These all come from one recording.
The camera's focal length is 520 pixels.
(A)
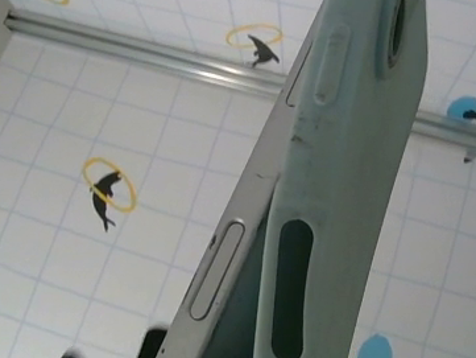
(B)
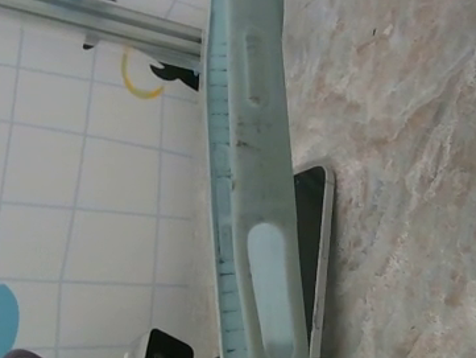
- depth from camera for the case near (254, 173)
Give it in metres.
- 0.084 m.
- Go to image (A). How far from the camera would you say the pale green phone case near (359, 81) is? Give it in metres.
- 0.099 m.
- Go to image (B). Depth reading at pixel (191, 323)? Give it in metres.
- 0.542 m.
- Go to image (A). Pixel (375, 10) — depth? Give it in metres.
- 0.104 m.
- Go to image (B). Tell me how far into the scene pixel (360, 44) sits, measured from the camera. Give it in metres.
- 0.323 m.
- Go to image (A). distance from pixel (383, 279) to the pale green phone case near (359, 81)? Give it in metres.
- 0.695 m.
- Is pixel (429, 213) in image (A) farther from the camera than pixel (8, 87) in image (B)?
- Yes.
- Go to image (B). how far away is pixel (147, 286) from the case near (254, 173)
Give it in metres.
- 0.564 m.
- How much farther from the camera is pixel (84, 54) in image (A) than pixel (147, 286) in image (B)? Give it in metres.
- 0.297 m.
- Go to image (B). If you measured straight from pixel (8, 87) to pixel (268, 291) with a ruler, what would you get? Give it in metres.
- 0.614 m.
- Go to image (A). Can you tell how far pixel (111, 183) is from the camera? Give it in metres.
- 0.845 m.
